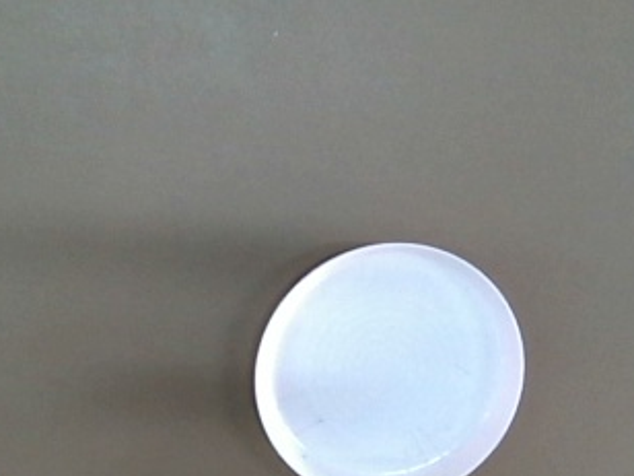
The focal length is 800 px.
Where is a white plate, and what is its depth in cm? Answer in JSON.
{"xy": [390, 361], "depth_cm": 55.2}
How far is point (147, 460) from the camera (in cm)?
56.2
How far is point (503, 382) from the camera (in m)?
0.55
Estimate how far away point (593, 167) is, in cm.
53.5
